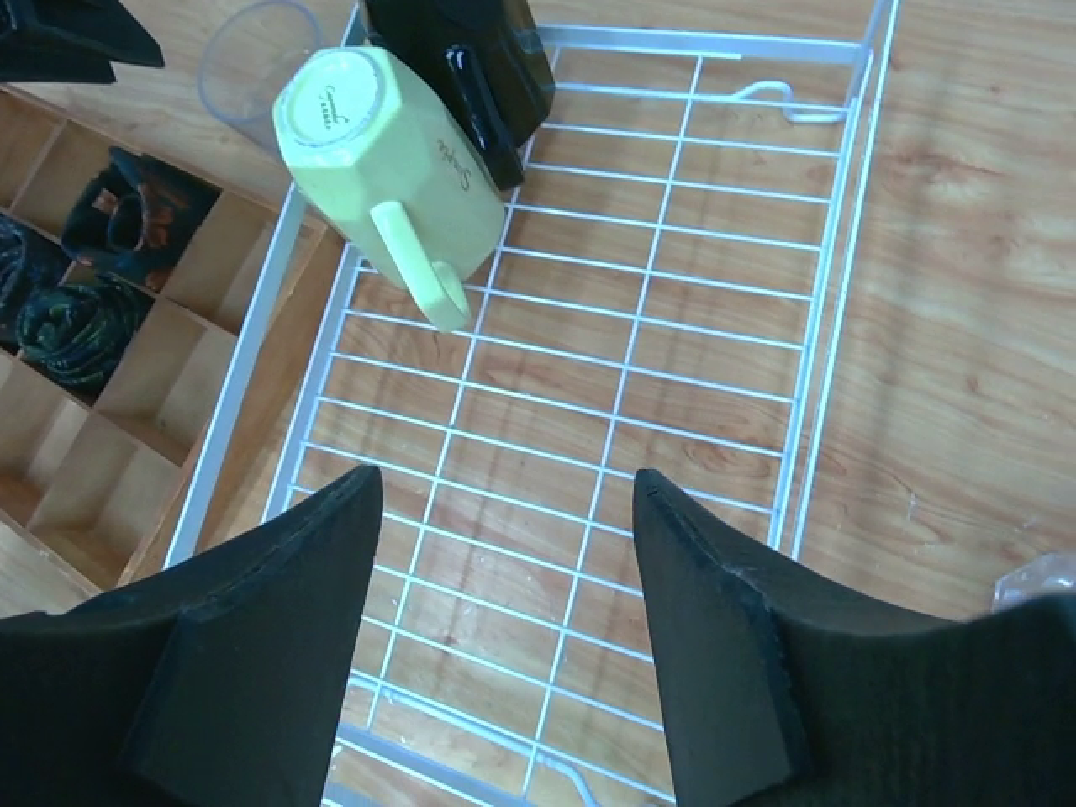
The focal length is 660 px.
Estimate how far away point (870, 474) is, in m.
0.33
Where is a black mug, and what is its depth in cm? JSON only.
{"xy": [476, 51], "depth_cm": 30.6}
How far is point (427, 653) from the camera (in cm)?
37.0
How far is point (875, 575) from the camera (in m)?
0.32
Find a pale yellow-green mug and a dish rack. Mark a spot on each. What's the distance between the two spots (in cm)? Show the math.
Pale yellow-green mug: at (375, 150), depth ≈ 26.8 cm
Dish rack: at (659, 298), depth ≈ 38.2 cm
Difference across the image ≈ 14.5 cm
Depth difference = 38.2 - 26.8 = 11.4 cm
Straight-line distance = sqrt(difference across the image^2 + depth difference^2) = sqrt(14.5^2 + 11.4^2) = 18.4 cm
